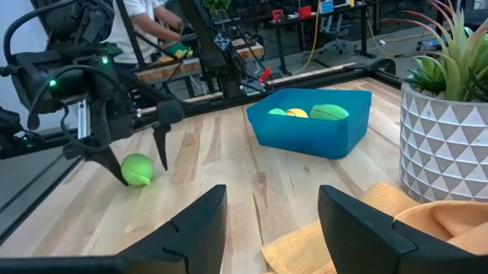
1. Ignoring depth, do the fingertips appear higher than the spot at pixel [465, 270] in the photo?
Yes
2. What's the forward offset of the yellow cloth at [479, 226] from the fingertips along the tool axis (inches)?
Approximately 3.8 in
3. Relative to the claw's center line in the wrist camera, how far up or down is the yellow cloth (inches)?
Down 3.4 in
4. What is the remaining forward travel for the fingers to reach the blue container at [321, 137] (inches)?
Approximately 11.5 in
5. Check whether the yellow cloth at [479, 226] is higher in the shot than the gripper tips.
No
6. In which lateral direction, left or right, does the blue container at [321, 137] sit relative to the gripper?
Right
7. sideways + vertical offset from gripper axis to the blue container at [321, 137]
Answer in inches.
Right 3.5 in / down 2.8 in
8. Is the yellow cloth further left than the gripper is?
No
